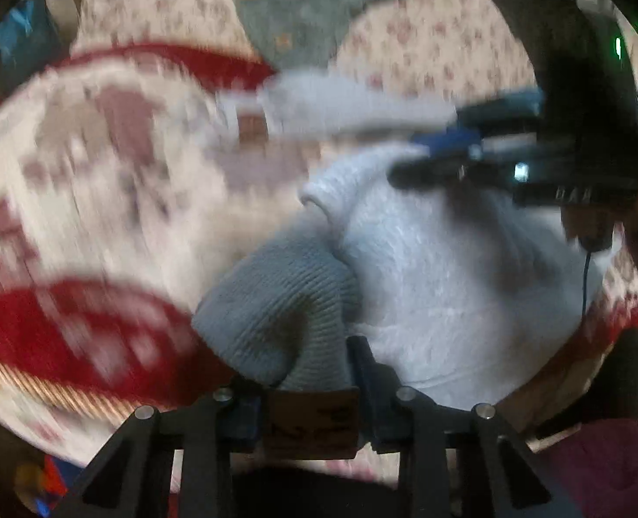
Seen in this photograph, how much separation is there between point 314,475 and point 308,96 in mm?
371

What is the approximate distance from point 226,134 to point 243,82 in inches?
5.48

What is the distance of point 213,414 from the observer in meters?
0.066

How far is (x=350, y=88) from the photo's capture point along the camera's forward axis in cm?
29.4

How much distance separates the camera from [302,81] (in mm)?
288

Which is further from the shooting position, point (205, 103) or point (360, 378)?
point (205, 103)

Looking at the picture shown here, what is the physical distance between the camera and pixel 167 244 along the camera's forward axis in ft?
0.641

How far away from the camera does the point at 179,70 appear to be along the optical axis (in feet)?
0.903

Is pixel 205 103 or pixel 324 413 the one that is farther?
pixel 205 103

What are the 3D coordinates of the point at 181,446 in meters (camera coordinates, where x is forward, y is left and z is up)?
(0.059, 0.043, -0.057)

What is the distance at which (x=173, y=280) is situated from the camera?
7.15 inches

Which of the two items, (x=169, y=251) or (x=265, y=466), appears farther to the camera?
(x=169, y=251)

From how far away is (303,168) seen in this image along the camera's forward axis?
27.1 centimetres

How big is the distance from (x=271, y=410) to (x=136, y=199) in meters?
0.203

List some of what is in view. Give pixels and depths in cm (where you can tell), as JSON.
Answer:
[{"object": "maroon sleeve", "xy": [600, 473]}, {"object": "red-and-cream patterned blanket", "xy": [99, 189], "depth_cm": 15.2}]

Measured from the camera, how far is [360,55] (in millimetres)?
382

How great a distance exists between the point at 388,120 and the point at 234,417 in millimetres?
350

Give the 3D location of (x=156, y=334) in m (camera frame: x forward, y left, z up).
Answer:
(0.154, 0.112, -0.051)
